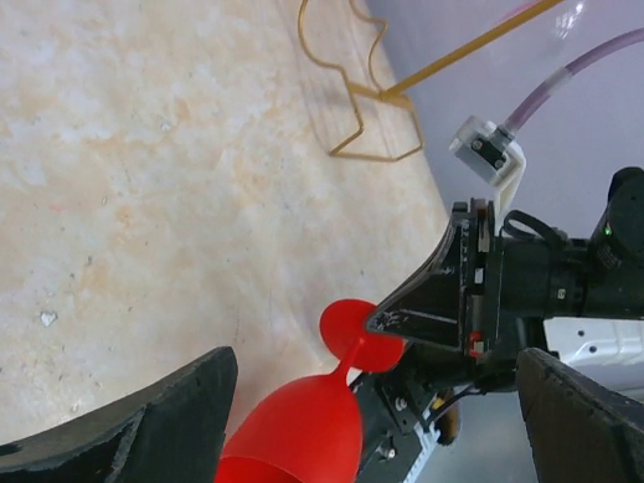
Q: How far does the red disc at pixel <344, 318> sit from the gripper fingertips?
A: 25.0 cm
